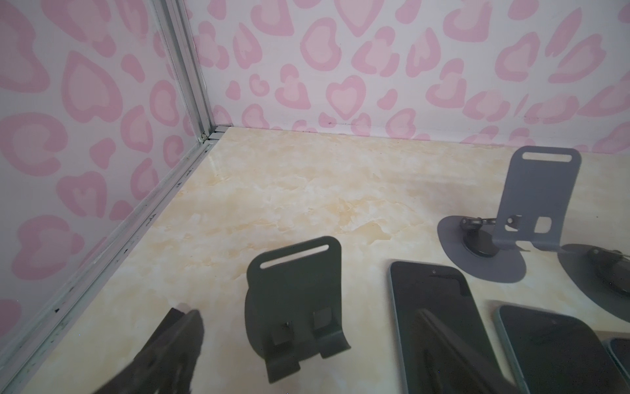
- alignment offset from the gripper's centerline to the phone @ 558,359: right 19.4 centimeters, down 9.1 centimeters
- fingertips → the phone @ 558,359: 21.7 centimeters
